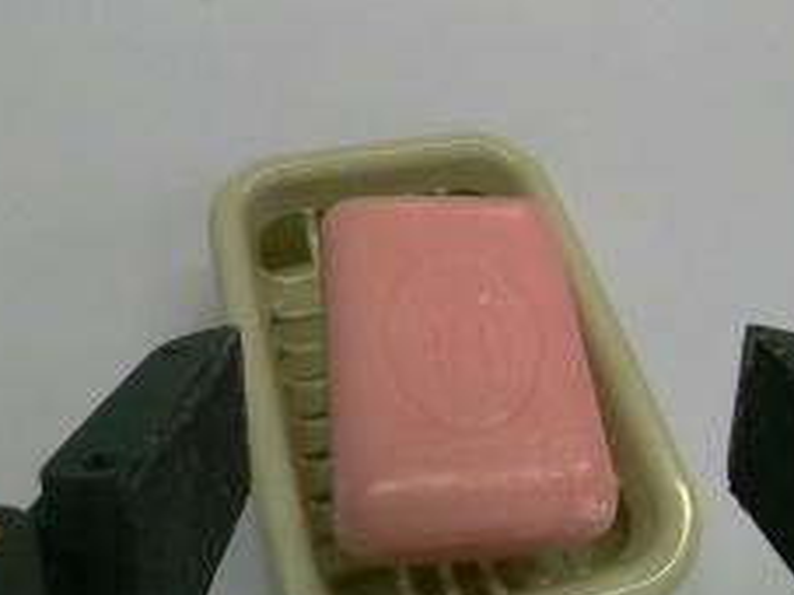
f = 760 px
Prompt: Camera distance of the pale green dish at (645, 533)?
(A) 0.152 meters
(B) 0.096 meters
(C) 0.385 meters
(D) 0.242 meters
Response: (A) 0.152 meters

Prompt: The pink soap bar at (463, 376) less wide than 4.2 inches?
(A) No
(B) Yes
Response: (B) Yes

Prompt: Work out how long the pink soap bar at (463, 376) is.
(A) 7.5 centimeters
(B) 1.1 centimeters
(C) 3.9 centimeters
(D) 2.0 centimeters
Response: (A) 7.5 centimeters

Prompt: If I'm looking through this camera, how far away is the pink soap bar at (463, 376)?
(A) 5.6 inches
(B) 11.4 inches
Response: (A) 5.6 inches

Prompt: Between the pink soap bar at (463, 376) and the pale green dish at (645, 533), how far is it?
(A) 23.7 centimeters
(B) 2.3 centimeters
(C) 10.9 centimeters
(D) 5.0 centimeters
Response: (D) 5.0 centimeters

